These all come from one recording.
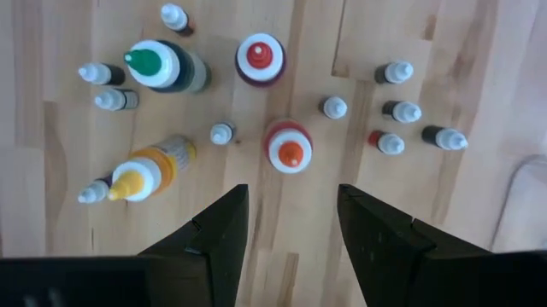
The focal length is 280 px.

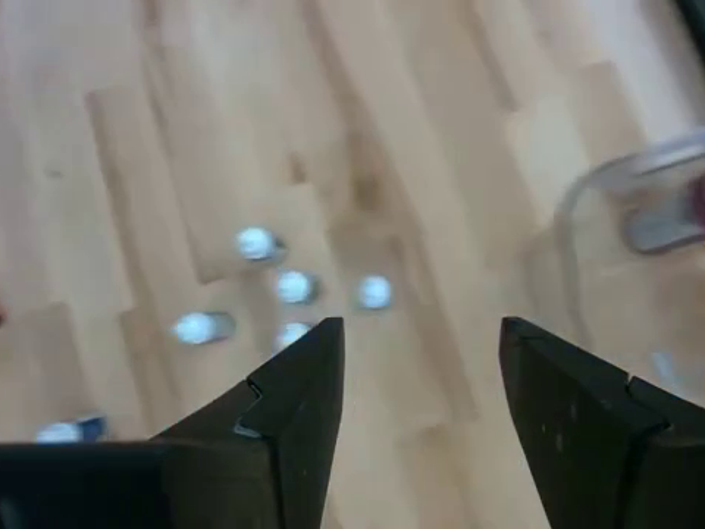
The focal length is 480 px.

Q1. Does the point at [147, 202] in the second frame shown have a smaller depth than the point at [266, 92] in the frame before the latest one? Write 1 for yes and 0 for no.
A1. 0

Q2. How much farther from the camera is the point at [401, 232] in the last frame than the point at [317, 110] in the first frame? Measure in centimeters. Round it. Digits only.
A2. 4

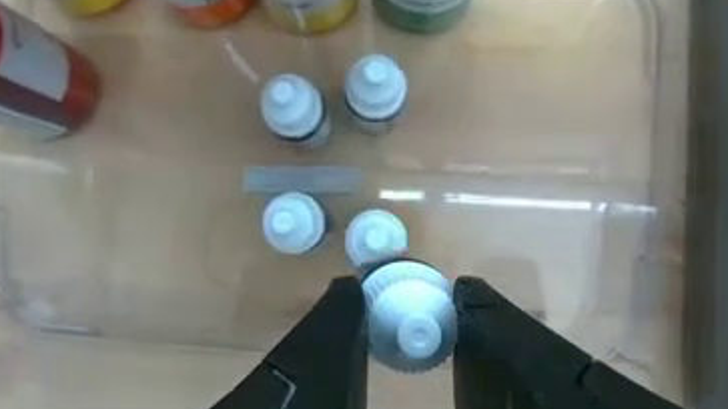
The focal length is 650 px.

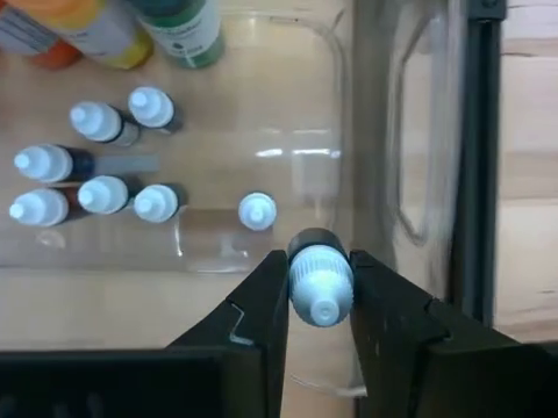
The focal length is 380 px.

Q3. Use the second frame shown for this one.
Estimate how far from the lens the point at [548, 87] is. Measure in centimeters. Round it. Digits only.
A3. 31

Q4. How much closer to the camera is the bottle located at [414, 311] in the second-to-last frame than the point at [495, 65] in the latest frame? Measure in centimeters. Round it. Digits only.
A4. 11

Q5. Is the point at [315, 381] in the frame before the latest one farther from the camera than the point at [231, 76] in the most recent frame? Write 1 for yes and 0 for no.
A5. 0

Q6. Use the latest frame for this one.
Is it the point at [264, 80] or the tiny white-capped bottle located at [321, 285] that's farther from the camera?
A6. point at [264, 80]

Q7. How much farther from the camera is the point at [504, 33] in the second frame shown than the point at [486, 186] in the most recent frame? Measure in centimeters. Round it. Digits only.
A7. 10

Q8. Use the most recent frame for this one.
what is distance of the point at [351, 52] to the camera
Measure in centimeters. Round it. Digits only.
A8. 21

